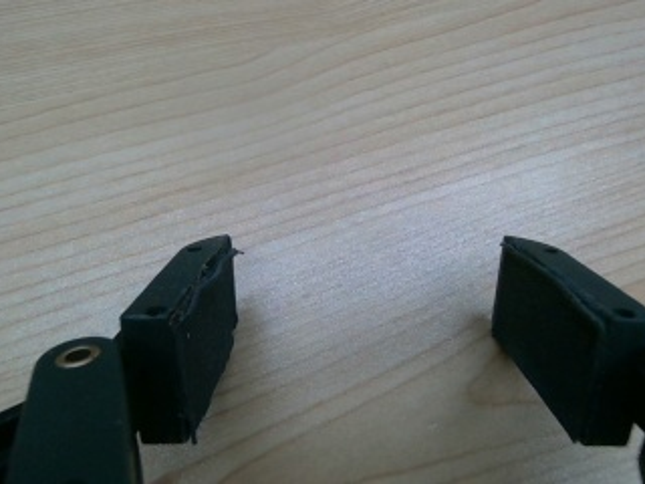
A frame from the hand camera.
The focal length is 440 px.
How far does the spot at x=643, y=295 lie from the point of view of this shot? Approximately 0.111 metres
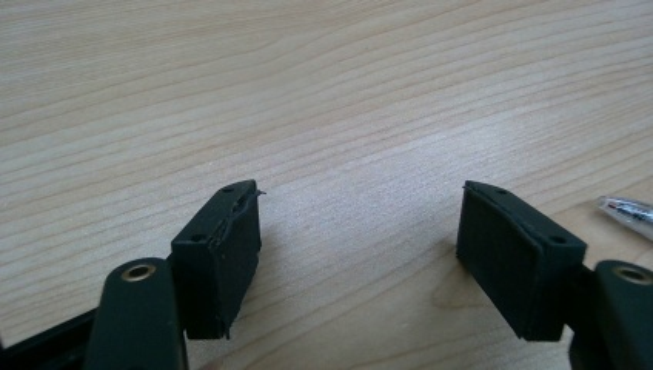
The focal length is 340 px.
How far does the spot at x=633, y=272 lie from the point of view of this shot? Approximately 0.055 metres
